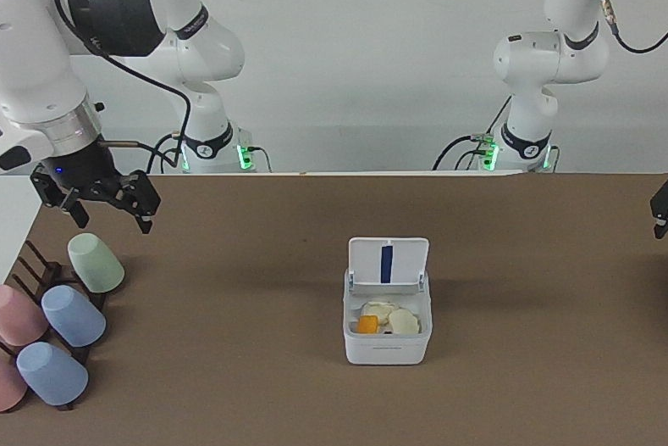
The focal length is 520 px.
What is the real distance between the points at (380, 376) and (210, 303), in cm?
36.9
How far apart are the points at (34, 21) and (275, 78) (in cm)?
131.7
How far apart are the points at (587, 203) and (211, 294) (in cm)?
86.1
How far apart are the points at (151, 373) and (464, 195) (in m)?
0.77
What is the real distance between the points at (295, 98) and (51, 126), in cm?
133.2
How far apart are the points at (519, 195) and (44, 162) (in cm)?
94.7
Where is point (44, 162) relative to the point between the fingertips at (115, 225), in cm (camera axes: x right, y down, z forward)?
-1.2, -6.0, -14.0
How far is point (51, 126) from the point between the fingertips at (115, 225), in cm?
21.1
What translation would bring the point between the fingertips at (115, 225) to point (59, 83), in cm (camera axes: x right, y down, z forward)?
4.7, -12.5, -20.9
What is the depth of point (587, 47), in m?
1.08
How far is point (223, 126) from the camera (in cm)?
126.7
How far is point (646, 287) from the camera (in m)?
1.07
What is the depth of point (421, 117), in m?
1.90
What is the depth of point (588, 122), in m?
1.94
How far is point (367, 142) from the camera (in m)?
1.97
